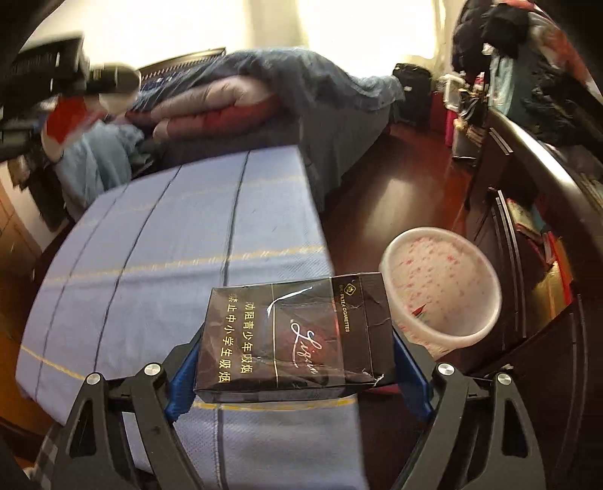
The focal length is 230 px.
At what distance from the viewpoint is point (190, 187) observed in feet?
1.223

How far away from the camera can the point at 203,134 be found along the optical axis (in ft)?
1.855

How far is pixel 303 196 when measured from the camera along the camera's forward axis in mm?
316

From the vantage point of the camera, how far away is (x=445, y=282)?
0.413 meters

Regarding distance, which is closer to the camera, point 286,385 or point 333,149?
point 286,385

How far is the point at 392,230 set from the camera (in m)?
0.987

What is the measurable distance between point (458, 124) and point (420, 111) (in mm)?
751

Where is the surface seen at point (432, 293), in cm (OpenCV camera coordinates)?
(30.2, 7.8, 45.5)

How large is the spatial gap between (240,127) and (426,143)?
1934 mm

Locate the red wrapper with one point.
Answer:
(64,121)

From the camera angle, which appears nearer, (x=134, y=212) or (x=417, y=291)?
(x=134, y=212)

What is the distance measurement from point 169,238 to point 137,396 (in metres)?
0.273

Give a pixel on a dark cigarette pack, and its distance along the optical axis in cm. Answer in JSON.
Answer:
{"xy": [294, 339], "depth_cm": 8.7}

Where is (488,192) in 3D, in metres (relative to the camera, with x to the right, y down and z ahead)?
(0.737, -0.259, 0.641)

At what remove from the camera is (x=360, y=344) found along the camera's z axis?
8.7 centimetres

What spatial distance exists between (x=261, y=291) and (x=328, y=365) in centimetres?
4.4

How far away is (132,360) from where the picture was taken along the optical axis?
6.64 inches

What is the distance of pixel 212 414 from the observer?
142 millimetres

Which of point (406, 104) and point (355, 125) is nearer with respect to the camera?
point (355, 125)
